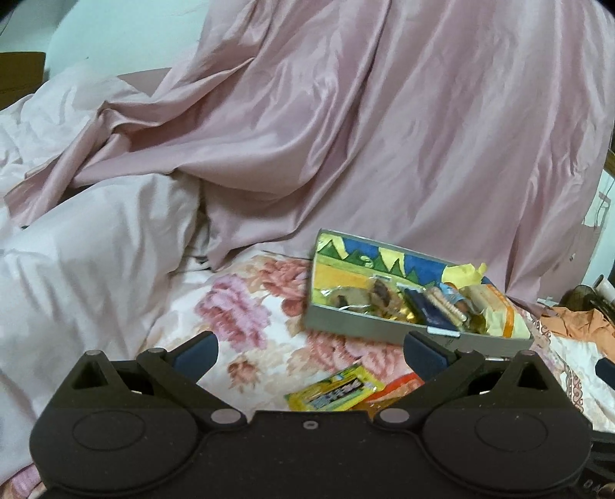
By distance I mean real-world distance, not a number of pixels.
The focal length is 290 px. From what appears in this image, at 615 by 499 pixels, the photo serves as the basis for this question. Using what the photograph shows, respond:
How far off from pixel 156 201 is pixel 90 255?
11.8 centimetres

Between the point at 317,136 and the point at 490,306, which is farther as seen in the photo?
the point at 317,136

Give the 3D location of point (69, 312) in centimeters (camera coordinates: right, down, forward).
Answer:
(-20.7, 4.1, 17.9)

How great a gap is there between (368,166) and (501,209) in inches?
14.27

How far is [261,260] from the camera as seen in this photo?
438 millimetres

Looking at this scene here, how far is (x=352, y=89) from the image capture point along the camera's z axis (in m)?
0.442

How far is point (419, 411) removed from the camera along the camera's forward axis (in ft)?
0.202

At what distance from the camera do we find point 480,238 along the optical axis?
0.644 m

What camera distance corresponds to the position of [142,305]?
0.939 ft

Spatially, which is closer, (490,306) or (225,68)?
(490,306)

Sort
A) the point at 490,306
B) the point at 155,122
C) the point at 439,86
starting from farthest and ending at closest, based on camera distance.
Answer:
1. the point at 439,86
2. the point at 155,122
3. the point at 490,306

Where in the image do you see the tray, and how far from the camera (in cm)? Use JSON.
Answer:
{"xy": [365, 330], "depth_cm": 32.1}

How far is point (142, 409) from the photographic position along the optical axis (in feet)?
0.184

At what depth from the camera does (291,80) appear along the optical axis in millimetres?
453

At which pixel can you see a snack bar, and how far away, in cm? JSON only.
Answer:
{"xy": [334, 394], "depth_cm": 30.9}

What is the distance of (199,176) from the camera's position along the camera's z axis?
341 millimetres

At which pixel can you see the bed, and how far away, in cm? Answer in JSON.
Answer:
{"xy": [246, 346], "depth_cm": 35.5}

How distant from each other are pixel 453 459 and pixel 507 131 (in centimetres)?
68.2

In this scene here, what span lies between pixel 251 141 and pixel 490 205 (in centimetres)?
56.5

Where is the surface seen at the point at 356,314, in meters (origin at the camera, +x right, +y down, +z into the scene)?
(0.050, 0.054, 0.310)
